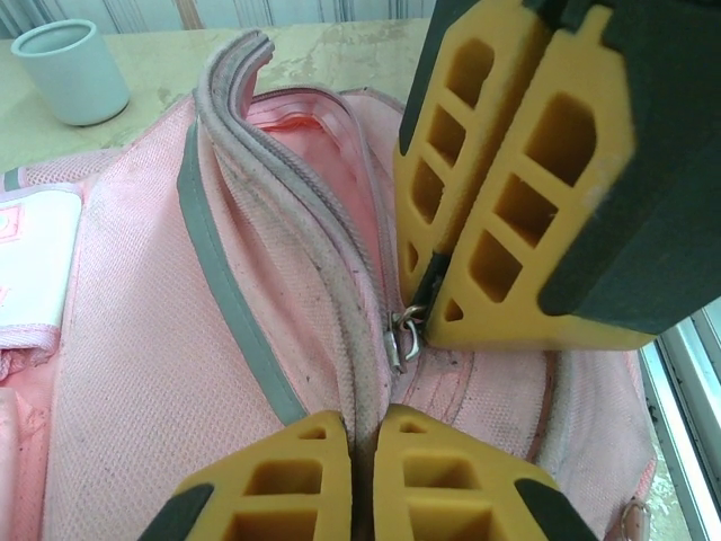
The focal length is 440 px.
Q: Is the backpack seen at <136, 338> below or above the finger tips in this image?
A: Above
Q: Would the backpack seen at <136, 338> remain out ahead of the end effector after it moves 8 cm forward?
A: Nope
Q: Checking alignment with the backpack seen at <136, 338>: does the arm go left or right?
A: left
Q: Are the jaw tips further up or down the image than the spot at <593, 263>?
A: Down
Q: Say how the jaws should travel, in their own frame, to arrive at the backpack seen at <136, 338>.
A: Left 8.3 cm, down 2.1 cm, forward 6.3 cm
